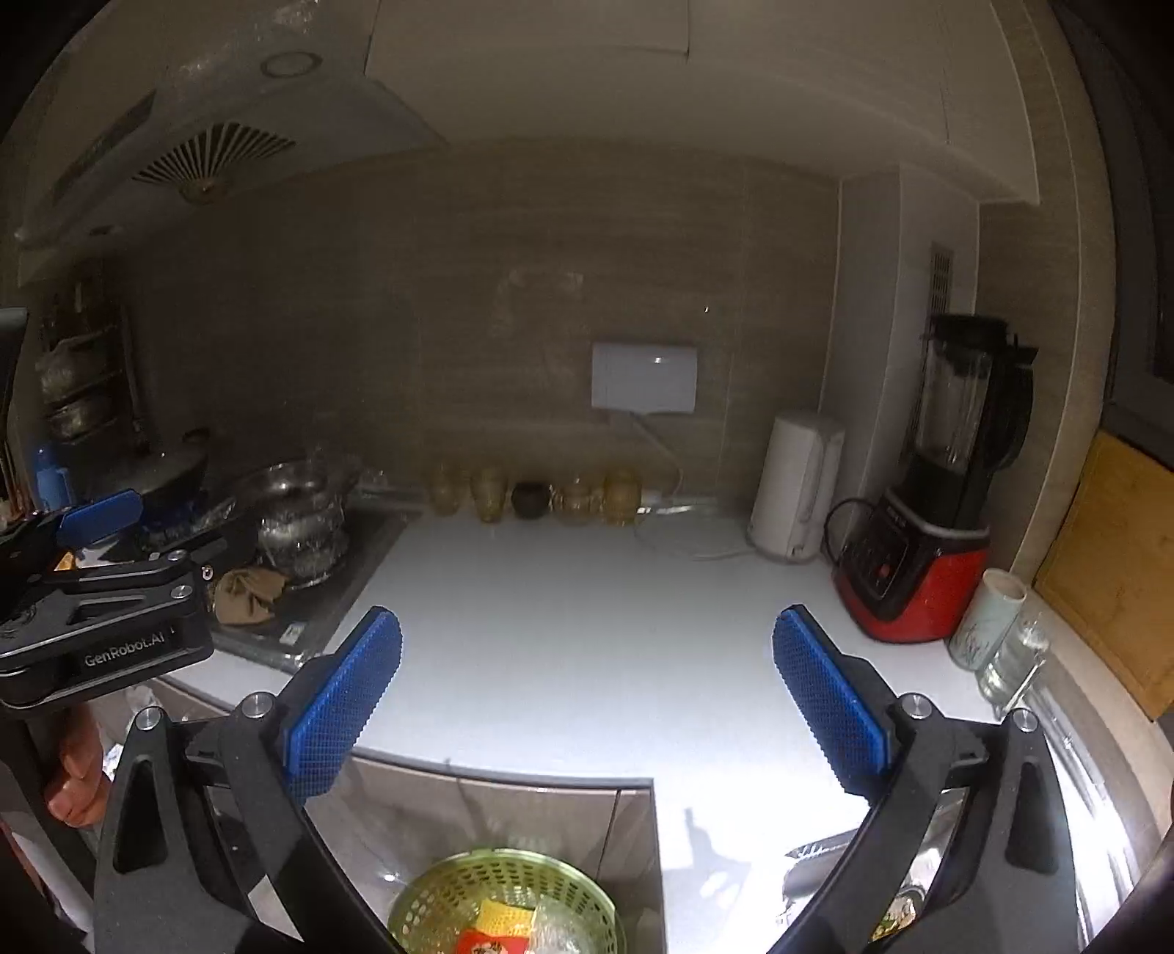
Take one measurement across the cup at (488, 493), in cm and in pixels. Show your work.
True size ≈ 10.7 cm
Edges: (488, 467), (488, 523)
Apparent size = 523 − 467 = 56 px
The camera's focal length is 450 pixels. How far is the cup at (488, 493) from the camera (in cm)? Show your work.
Depth = focal length × true size / apparent size = 450 × 10.7 / 56 = 86.0 cm
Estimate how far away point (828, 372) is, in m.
0.781
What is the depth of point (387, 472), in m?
0.893
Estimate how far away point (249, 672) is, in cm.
43.2
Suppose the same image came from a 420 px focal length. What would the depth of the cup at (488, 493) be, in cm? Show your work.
Depth = focal length × true size / apparent size = 420 × 10.7 / 56 = 80.2 cm
